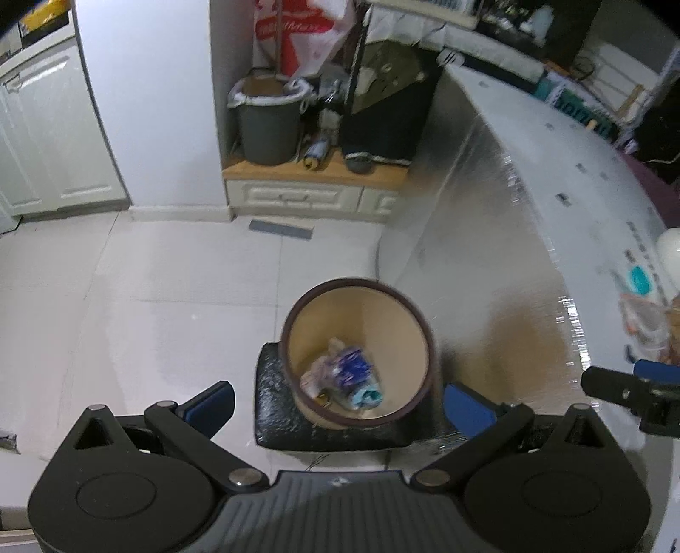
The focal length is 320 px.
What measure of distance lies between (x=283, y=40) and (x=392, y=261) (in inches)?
32.74

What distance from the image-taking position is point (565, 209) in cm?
36.7

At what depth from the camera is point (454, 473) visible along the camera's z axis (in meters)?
0.06

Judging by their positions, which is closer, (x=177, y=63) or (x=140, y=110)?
(x=177, y=63)

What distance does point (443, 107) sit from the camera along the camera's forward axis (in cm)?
60.0

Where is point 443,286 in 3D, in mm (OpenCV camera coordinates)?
(207, -50, 611)

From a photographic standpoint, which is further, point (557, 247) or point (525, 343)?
point (525, 343)

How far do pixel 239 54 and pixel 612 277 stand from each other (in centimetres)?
119.1

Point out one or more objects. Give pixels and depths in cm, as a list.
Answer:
- black mat (276, 409): 66.9 cm
- round bin (419, 323): 51.3 cm
- low wooden cabinet (310, 187): 104.6 cm
- grey bucket (268, 123): 82.6 cm

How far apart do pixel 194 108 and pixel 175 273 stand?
0.57m

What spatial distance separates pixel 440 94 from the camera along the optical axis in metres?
0.61

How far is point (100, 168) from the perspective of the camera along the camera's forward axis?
85.1 cm

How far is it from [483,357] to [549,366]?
0.15 meters

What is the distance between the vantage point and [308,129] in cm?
101.1

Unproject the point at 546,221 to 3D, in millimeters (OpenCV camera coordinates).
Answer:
(267, -116, 337)

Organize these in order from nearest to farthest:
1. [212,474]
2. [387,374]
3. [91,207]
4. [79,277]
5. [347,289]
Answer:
[212,474] < [347,289] < [387,374] < [79,277] < [91,207]

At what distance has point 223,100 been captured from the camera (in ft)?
2.52

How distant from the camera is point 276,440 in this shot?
0.64 m
